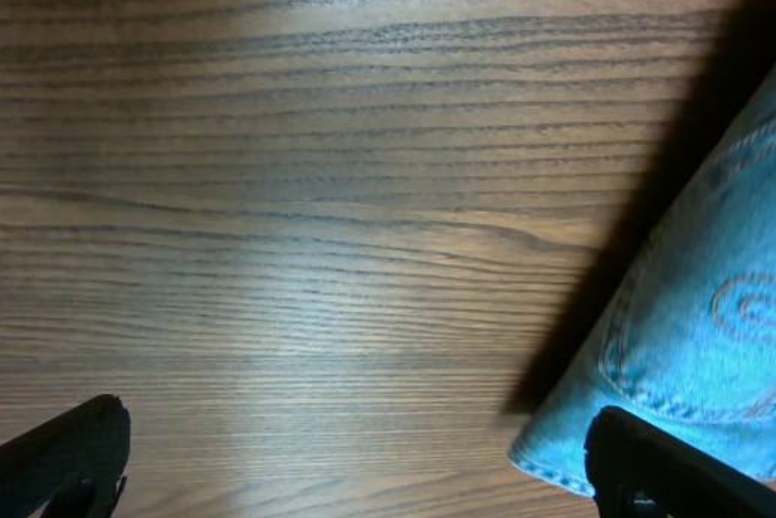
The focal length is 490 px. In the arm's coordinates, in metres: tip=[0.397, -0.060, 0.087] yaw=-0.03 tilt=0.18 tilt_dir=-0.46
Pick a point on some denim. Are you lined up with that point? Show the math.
Denim: at (709, 354)
Going straight down, the gripper lands at: (317, 213)
Offset right in the image: about 0.143 m
Offset up in the image: about -0.048 m
Image right, in the arm's axes = (cos(yaw), sin(yaw)) = (cos(-0.03), sin(-0.03)) = (1.000, -0.030)
Image up, in the arm's axes = (-sin(yaw), cos(yaw)) = (0.030, 1.000)
Move = offset right * image right + offset up * image up = 0.143 * (1.000, -0.030) + (-0.048) * (0.030, 1.000) = (0.142, -0.052) m
Goal = tip + move = (0.397, -0.060) + (0.142, -0.052) = (0.539, -0.112) m
Distance to move = sqrt(0.142^2 + (-0.052)^2) = 0.151 m
Lined up (within 0.02 m)? 0.151 >= 0.02, so no
